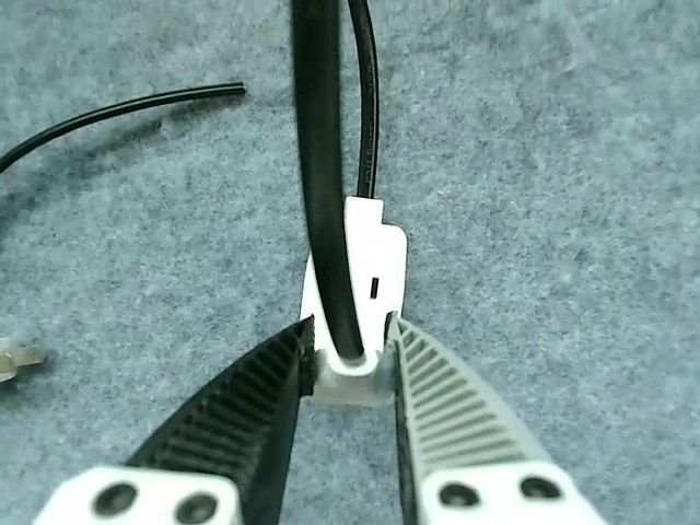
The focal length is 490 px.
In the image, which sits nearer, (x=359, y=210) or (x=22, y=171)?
(x=359, y=210)

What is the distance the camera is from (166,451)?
0.274ft

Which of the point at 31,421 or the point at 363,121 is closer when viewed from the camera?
the point at 363,121

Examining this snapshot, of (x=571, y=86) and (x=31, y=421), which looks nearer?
(x=571, y=86)

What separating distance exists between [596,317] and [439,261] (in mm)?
53

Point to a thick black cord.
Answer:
[318, 164]

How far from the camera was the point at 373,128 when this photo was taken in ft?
0.507

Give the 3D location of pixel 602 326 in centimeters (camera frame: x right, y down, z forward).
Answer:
(8.0, 2.0, 15.8)

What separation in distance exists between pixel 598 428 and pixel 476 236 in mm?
74

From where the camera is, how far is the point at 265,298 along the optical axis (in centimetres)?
16.5

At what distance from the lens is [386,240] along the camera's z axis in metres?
0.142

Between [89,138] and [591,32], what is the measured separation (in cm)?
16.3

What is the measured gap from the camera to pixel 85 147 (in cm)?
16.5

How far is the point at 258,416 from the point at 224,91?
0.348ft

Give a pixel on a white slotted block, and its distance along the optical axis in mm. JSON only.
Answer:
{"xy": [372, 273], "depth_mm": 142}

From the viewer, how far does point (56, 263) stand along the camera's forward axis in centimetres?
17.0

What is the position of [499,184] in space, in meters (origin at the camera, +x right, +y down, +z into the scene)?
(0.047, -0.025, 0.157)

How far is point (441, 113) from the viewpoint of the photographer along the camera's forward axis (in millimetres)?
156

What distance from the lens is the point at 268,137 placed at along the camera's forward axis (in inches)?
6.31
